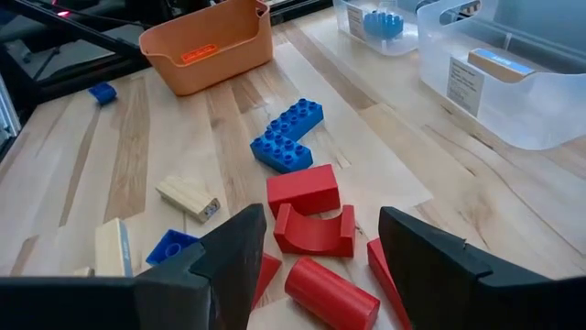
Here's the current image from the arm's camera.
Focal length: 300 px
In centimetres, what are the coordinates of the red cylinder in a camera-aligned frame (x right, y down, z forward) whose origin is the gripper's fingertip point?
Answer: [1.0, 6.2, 8.1]
